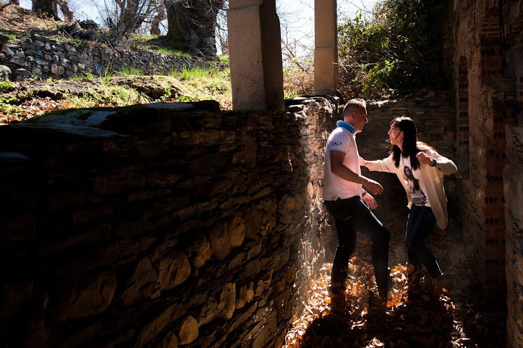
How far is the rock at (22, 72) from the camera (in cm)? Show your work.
Endpoints: (13, 71), (31, 73)
True span ≈ 39.8 cm
Span in the image = √((31 − 13)² + (73 − 71)²) = 18 px
Focal length ≈ 360 px
Depth = focal length × true span / span in the image = 360 × 39.8 / 18 = 796.0 cm
